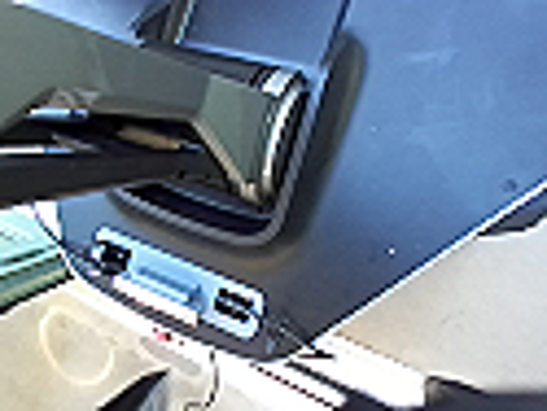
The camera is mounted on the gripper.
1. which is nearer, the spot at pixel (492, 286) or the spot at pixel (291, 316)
Closer: the spot at pixel (291, 316)
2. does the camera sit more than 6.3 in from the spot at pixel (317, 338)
yes
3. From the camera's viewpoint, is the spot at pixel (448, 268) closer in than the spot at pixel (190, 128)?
no
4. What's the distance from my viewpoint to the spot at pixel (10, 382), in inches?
Maybe 43.3 in.
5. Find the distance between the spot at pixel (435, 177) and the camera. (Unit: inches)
Looks like 14.3 in.
